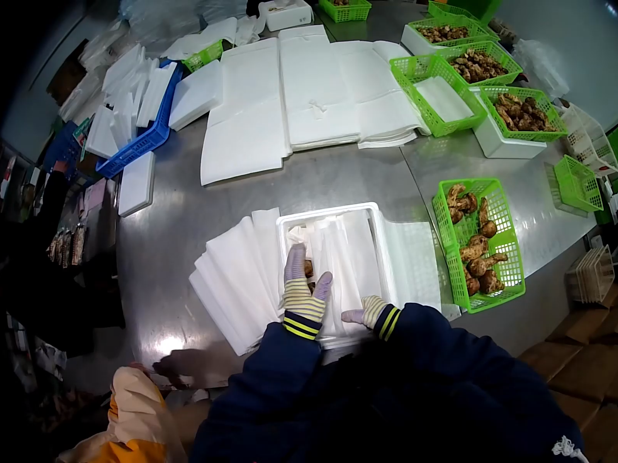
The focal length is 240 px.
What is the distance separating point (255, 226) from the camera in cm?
60.2

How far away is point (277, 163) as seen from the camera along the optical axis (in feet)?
2.172

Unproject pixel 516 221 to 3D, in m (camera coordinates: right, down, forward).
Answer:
(0.680, -0.048, 0.563)

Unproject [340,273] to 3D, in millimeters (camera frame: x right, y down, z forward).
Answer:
(61, 82, 451)

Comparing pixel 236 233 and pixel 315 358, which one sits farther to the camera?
pixel 236 233

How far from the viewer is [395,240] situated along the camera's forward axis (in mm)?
593

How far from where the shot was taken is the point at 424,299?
549mm

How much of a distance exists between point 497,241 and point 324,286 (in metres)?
0.535

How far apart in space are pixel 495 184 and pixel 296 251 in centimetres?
59.2

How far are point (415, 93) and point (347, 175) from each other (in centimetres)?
37.8

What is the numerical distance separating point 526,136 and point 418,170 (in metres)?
0.419

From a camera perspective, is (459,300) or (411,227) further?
(411,227)

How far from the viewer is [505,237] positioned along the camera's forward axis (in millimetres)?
491

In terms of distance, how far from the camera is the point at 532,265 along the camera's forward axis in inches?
20.53

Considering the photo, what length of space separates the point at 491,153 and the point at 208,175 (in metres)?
0.938

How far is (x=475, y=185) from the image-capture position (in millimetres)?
528

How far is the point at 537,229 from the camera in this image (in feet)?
1.771

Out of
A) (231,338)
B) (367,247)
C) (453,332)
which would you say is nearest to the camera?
(453,332)

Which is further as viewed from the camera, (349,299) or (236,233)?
(236,233)

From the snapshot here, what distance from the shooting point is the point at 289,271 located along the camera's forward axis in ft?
1.320

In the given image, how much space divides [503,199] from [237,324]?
78.2cm

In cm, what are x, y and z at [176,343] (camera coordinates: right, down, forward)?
(-41.7, 32.6, 58.2)

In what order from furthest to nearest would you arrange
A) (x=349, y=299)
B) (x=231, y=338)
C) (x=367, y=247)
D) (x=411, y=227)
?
(x=411, y=227) → (x=231, y=338) → (x=367, y=247) → (x=349, y=299)
